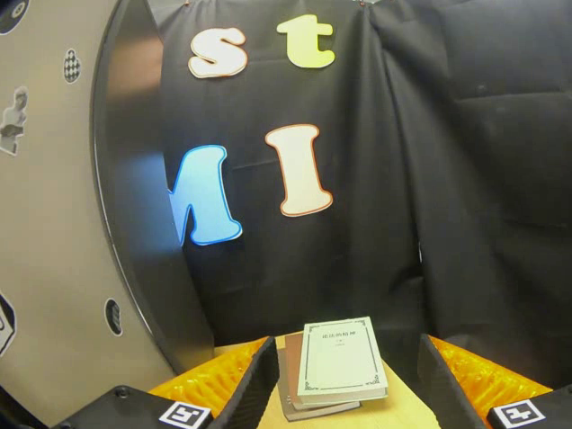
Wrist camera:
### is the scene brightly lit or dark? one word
bright

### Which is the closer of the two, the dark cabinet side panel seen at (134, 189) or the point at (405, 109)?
The dark cabinet side panel seen at (134, 189)

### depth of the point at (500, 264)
Approx. 56.8 cm

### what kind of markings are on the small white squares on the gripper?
they have blocky black and white marker patterns.

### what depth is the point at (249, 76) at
Approx. 83.5 cm

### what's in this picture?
a robot gripper with orange fingers is in front of a small stack of books, with colorful letter cutouts on a black cloth behind it and a beige panel with stickers on the left.

